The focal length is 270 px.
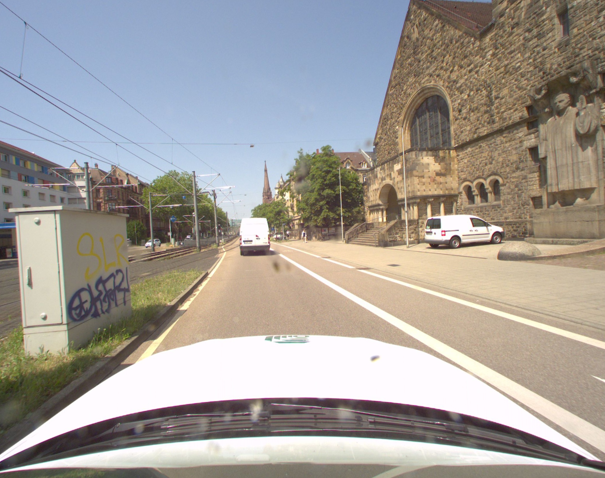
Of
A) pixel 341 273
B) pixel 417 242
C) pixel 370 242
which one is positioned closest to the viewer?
pixel 341 273

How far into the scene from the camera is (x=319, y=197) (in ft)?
110

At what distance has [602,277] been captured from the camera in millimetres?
7046

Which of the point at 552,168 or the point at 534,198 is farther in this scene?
the point at 534,198

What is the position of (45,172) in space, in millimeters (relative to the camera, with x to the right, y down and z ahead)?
(-54007, -13672, 52950)

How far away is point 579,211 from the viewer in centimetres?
1345

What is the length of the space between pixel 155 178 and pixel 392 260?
73952 mm

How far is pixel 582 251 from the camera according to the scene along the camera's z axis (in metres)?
9.90

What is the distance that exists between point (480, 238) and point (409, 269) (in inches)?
328

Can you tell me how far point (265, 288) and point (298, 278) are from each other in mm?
1681

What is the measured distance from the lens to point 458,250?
45.9 feet

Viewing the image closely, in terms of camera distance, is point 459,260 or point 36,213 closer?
point 36,213

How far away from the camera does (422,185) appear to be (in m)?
20.2

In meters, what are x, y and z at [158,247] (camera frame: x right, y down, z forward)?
(-19.82, 1.08, 36.15)

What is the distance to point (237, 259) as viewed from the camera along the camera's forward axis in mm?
14985

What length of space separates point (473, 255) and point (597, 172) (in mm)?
6991

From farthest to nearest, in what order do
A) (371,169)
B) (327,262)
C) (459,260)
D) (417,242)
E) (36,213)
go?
(371,169) → (417,242) → (327,262) → (459,260) → (36,213)

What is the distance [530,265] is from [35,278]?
39.2ft

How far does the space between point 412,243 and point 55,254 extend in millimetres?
19408

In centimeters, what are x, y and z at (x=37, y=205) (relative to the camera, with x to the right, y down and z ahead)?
(-314, -39, 299)

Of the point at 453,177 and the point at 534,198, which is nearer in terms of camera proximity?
the point at 534,198

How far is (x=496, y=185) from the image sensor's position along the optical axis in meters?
18.5

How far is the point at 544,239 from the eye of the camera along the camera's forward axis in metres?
14.4
